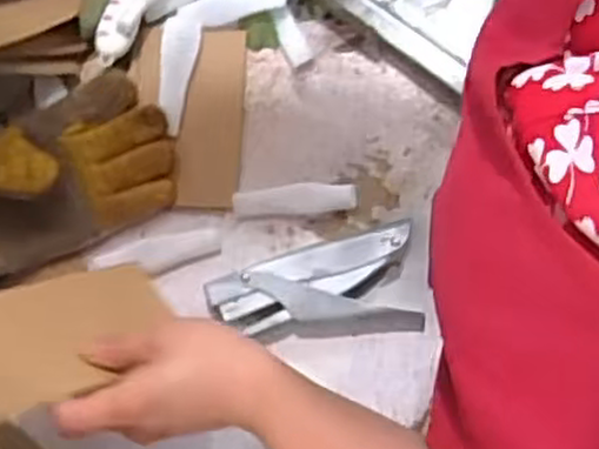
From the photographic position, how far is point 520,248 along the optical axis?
298 mm

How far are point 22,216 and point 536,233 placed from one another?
43.7 centimetres

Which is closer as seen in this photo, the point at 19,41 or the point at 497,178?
the point at 497,178

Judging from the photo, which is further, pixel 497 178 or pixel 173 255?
pixel 173 255

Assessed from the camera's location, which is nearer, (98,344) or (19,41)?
(98,344)

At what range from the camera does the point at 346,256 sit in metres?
0.612

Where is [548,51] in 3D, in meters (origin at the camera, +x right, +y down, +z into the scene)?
(0.089, -0.062, 0.299)

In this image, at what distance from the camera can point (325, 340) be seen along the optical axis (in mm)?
627

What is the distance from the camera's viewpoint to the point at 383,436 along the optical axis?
0.470m

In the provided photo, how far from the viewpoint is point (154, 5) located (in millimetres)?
669

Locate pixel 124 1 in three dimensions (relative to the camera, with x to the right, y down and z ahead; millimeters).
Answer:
(-131, -168, 663)

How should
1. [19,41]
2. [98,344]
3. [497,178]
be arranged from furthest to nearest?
[19,41] → [98,344] → [497,178]

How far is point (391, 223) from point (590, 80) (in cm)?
34.9

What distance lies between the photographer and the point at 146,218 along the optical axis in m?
0.644

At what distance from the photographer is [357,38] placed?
0.660m

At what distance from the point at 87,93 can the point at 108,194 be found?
7.6 cm

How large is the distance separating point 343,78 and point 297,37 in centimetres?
4.8

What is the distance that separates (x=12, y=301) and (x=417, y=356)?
0.274m

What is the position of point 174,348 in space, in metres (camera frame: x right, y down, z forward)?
(-0.068, 0.068, 0.484)

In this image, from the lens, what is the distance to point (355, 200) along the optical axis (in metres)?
0.625

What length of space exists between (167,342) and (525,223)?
25.1 cm

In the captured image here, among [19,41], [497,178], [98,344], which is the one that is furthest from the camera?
[19,41]

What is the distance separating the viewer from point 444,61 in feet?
2.064
